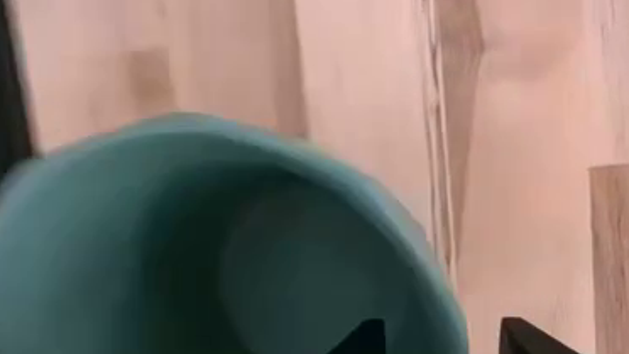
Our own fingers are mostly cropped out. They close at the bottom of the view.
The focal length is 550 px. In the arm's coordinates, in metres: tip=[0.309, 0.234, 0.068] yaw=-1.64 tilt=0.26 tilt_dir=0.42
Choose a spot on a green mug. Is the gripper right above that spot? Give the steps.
Green mug: at (183, 332)
Spot straight below the gripper: (448, 343)
Gap right in the image ≈ -0.077 m
Gap up in the image ≈ -0.011 m
Image right, in the arm's axes = (cos(yaw), sin(yaw)) = (cos(-1.64), sin(-1.64)) = (-0.069, -0.998)
Image up, in the arm's axes = (-sin(yaw), cos(yaw)) = (0.998, -0.069)
Move = gap right × image right + gap up × image up = -0.077 × (-0.069, -0.998) + (-0.011) × (0.998, -0.069) = (-0.006, 0.078) m
Target = tip + move = (0.309, 0.234) + (-0.006, 0.078) = (0.303, 0.312) m
Distance to move = √((-0.006)² + 0.078²) = 0.078 m
Lined up (within 0.02 m)? 0.078 ≥ 0.02, so no
